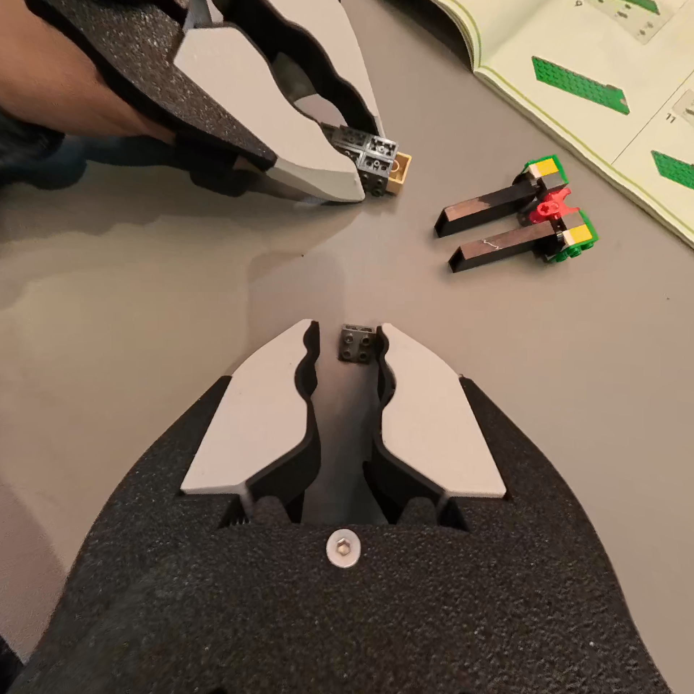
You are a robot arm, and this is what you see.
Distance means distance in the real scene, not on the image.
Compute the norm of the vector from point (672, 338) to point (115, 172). Around 31.5 cm, point to point.
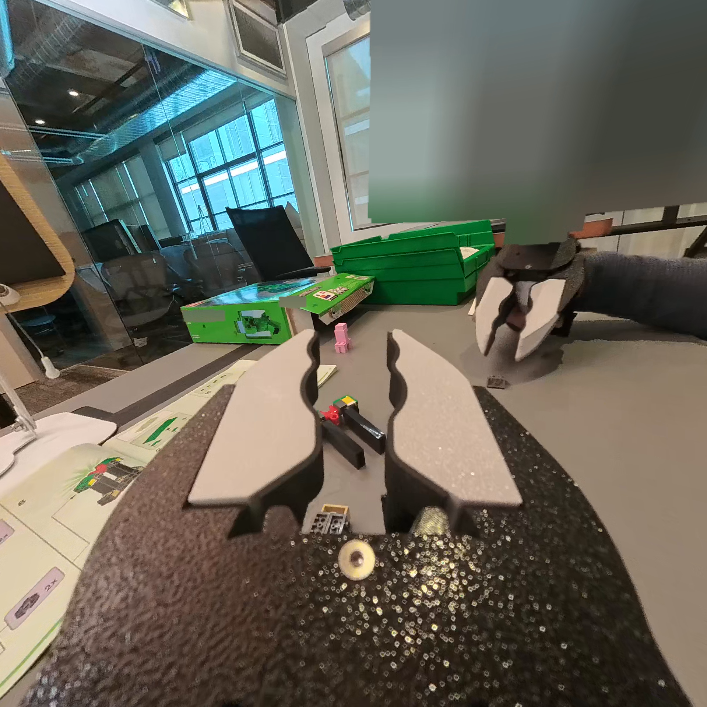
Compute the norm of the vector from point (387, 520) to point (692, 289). Around 36.8 cm, point to point.
